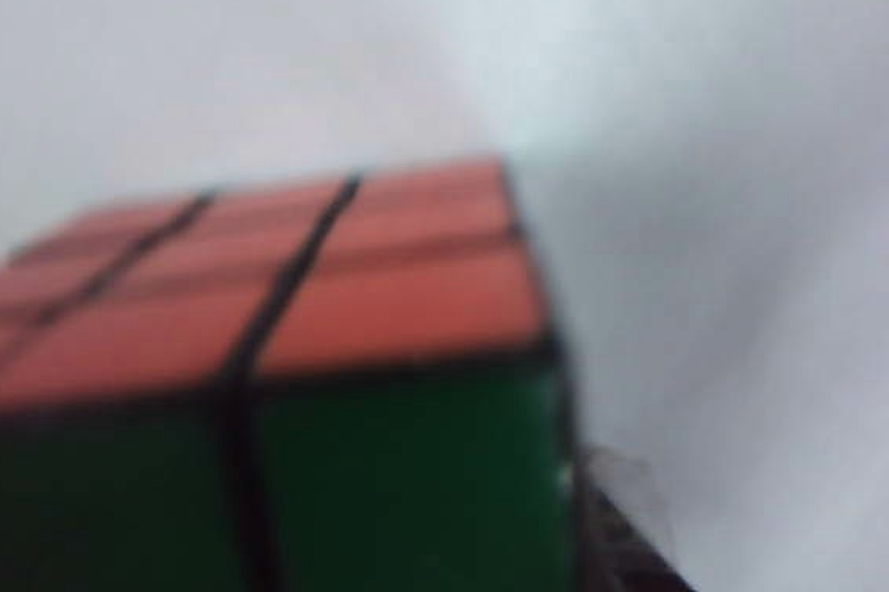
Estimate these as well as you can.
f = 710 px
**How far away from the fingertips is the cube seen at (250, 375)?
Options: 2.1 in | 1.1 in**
2.1 in

